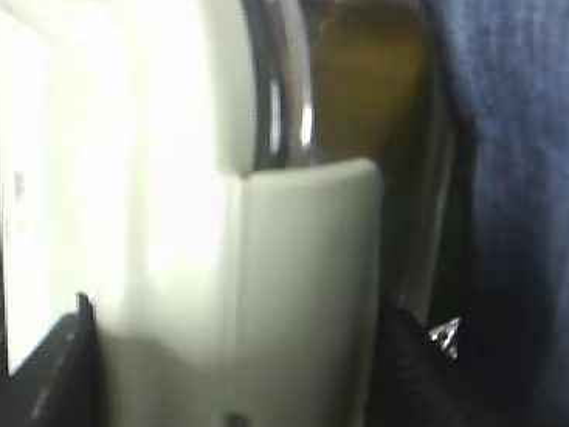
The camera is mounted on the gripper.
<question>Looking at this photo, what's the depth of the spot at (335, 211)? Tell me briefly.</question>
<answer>0.090 m from the camera.</answer>
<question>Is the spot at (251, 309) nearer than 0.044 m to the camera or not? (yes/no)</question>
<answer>no</answer>
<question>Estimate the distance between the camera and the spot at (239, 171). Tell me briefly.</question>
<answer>0.085 m from the camera.</answer>
